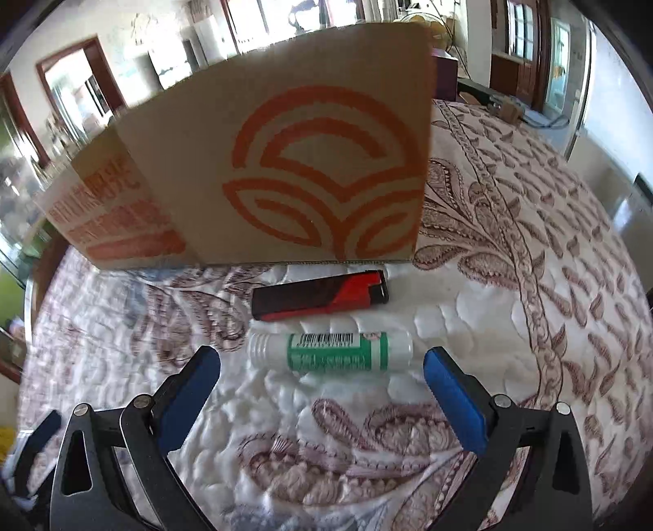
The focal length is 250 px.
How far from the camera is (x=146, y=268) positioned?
0.20 metres

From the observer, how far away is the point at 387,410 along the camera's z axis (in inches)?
4.22

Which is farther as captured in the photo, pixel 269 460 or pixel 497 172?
pixel 497 172

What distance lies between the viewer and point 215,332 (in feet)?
0.48

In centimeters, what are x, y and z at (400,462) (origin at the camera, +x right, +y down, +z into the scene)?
(3.9, 8.9, 9.1)

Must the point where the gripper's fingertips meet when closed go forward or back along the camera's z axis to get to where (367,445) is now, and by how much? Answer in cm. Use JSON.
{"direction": "back", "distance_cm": 3.0}

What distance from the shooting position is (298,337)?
120 mm

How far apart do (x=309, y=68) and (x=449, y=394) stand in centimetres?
12.7

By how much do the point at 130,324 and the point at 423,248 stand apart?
0.23 m

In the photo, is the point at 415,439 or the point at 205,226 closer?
the point at 415,439

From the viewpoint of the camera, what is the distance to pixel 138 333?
158mm

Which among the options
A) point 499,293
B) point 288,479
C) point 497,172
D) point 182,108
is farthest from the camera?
point 497,172

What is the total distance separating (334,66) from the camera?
0.199 ft

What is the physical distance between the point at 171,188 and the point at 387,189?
109 millimetres

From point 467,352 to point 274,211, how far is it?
0.13 metres

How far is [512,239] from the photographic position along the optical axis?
0.14 metres

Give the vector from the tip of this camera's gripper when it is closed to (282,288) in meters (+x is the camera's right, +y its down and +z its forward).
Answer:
(-0.022, -0.030, 0.017)

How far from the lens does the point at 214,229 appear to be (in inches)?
5.40

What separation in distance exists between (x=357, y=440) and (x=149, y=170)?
0.557ft

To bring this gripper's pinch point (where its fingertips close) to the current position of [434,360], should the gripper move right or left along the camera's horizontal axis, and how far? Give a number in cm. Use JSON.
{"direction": "right", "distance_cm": 4.9}

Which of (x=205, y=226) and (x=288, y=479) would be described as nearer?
(x=288, y=479)

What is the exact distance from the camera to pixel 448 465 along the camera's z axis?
0.08 m

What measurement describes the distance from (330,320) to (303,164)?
0.276 ft

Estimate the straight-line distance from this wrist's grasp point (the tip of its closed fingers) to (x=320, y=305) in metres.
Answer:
0.02

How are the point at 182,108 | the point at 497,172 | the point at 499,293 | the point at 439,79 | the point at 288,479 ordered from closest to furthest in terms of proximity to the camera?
1. the point at 182,108
2. the point at 288,479
3. the point at 499,293
4. the point at 497,172
5. the point at 439,79

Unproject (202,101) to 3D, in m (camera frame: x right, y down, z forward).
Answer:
(-0.044, -0.066, 0.071)

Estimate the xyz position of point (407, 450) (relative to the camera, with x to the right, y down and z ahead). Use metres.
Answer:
(0.042, 0.083, 0.094)
